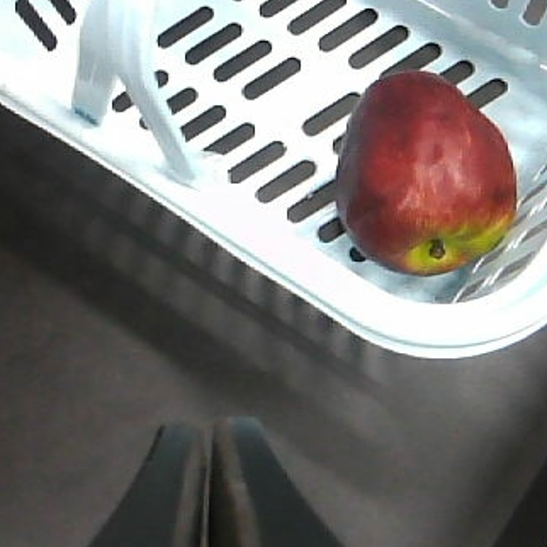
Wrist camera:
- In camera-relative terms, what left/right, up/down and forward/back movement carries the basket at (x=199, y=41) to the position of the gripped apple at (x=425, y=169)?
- 0.086 metres to the right / 0.077 metres down / 0.108 metres back.
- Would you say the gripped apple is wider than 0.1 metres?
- No.
